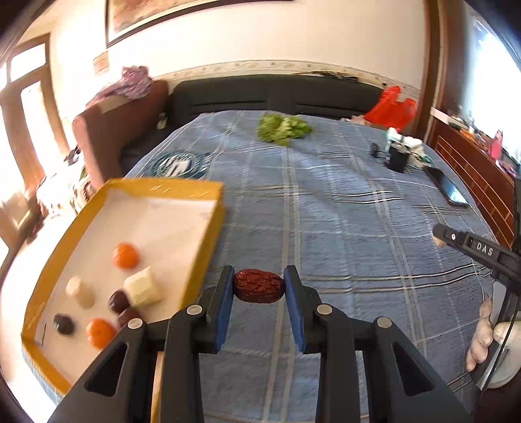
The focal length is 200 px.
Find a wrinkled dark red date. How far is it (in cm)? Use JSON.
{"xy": [258, 285], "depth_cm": 10.6}
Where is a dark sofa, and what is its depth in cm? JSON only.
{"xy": [277, 94], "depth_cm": 124.3}
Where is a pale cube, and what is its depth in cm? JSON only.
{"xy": [142, 287], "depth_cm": 16.4}
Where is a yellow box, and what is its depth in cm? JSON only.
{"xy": [208, 241], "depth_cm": 21.4}
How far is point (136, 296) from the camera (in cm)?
15.9
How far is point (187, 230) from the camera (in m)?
0.256
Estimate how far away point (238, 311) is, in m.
0.182
